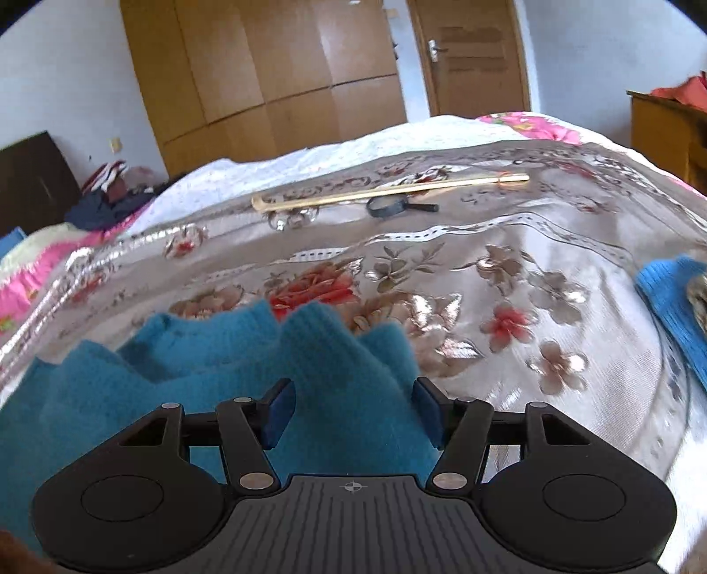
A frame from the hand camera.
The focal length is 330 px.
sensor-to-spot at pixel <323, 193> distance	57.6 centimeters
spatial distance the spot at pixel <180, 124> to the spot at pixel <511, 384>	241.1 centimeters
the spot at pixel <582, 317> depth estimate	19.0 centimeters
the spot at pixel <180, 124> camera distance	177.0 centimeters
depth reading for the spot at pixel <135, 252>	56.2 centimeters
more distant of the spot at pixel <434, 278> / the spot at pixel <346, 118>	the spot at pixel <346, 118>
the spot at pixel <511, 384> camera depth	17.5 centimeters
